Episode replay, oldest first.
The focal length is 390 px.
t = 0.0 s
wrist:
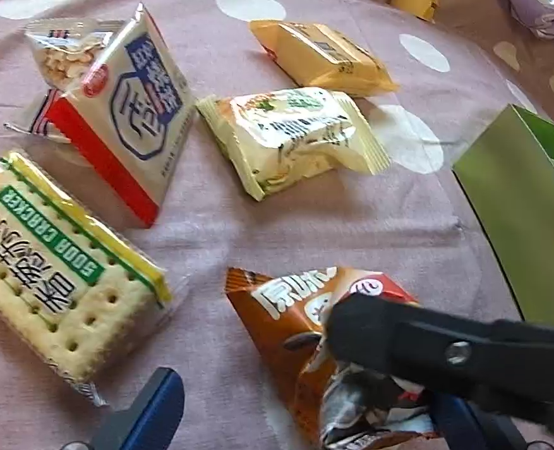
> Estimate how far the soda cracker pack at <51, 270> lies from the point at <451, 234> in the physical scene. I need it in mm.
213 mm.
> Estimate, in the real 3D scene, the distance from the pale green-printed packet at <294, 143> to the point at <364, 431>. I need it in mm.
131 mm.
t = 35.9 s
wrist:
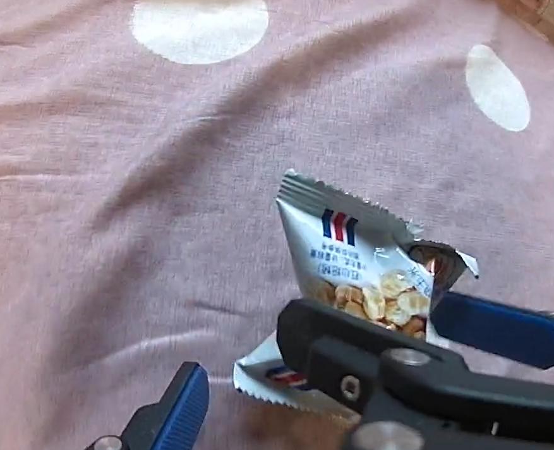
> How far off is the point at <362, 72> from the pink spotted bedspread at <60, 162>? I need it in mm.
143 mm.
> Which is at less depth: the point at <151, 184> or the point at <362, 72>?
The point at <151, 184>.
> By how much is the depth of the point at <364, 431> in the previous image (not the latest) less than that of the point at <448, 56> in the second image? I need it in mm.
113 mm.
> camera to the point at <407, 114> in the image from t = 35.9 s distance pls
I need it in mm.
182 mm.
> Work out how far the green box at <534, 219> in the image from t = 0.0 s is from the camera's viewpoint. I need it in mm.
196 mm.
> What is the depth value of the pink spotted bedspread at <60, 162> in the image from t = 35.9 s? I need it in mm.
126 mm.
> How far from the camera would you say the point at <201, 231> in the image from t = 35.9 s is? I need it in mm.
135 mm.
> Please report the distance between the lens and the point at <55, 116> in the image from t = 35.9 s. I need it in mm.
130 mm.
